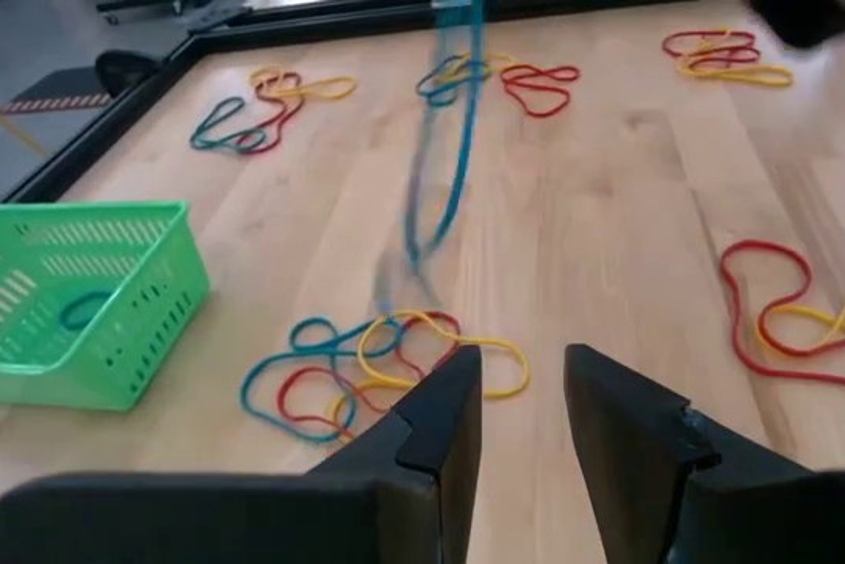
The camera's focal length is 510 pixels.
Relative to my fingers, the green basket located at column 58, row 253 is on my left.
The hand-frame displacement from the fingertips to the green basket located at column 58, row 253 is 27.5 cm left, 3.3 cm down and 20.9 cm forward.
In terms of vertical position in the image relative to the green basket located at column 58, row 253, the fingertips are further down.
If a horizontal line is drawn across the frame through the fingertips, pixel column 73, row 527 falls below it.
